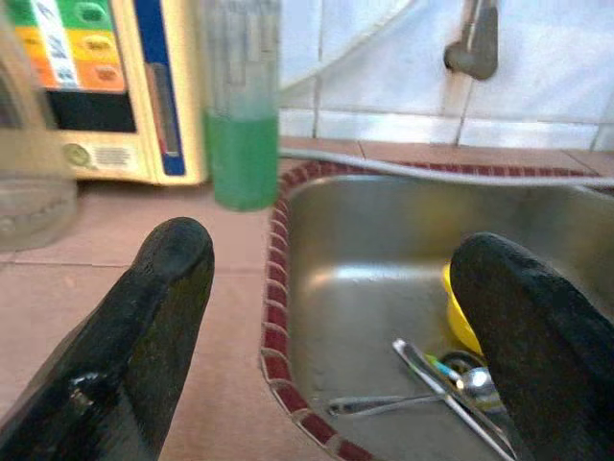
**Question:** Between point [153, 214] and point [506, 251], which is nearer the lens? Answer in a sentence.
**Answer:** Point [506, 251] sits closer.

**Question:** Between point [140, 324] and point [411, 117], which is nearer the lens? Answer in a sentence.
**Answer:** Point [140, 324] sits closer.

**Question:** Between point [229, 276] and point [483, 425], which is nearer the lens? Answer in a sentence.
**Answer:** Point [229, 276] sits closer.

